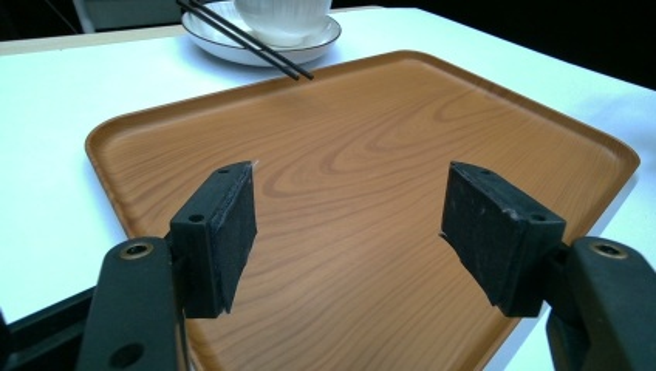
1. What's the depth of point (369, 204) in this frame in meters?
0.218 m.
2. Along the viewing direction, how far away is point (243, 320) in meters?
0.152 m.
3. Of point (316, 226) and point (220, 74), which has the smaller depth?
Point (316, 226).
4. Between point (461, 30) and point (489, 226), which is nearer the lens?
Point (489, 226).
